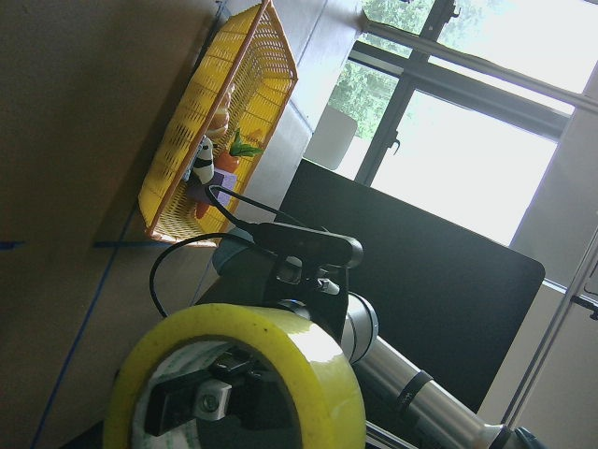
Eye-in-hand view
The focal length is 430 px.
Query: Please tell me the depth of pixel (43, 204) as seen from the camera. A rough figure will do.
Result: 19 in.
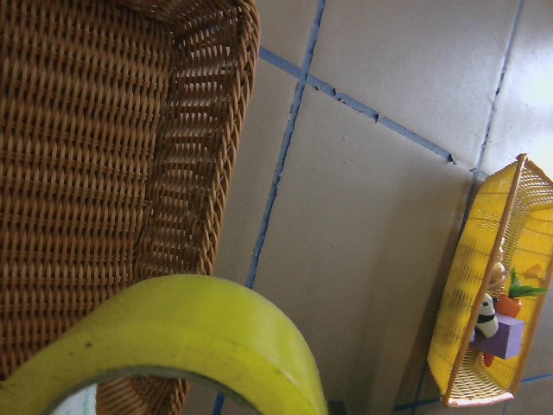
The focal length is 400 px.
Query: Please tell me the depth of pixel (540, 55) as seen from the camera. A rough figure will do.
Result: 28 in.
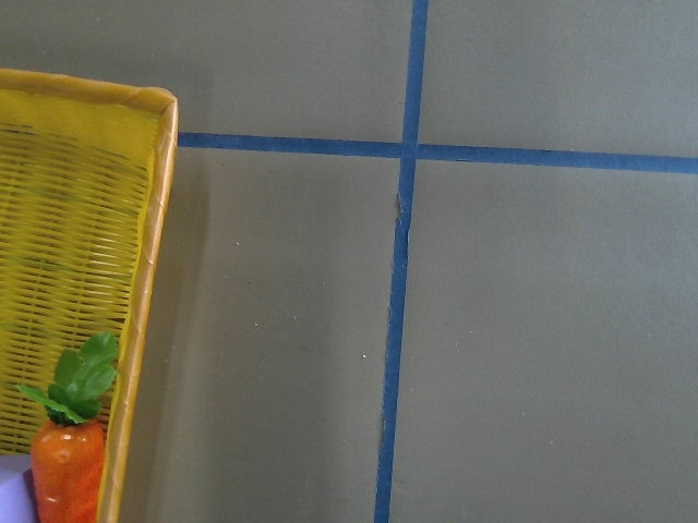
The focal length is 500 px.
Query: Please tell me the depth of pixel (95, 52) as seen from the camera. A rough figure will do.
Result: 14 in.
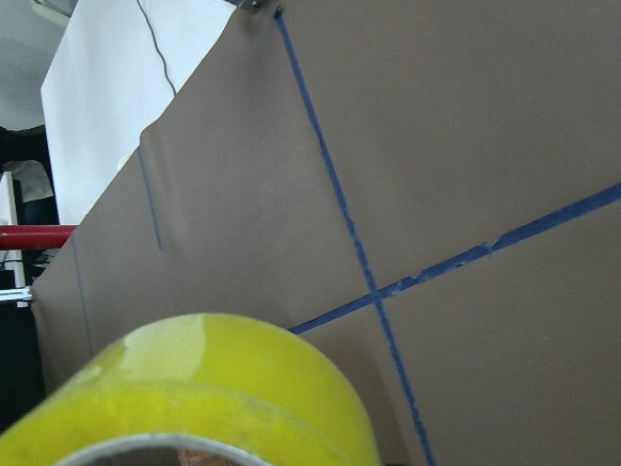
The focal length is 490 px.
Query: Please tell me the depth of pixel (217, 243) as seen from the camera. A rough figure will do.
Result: 27 in.
